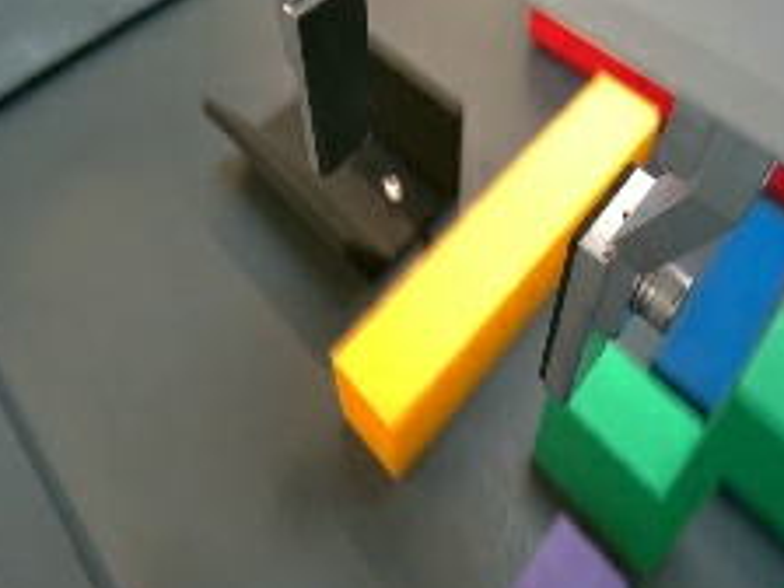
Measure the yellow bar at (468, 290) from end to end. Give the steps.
True span ≈ 20.3 cm
Edge pixels: (354, 428), (632, 95)
Apparent span = √((632 - 354)² + (428 - 95)²) = 434 px
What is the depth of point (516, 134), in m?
0.34
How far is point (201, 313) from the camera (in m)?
0.29
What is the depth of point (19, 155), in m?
0.35
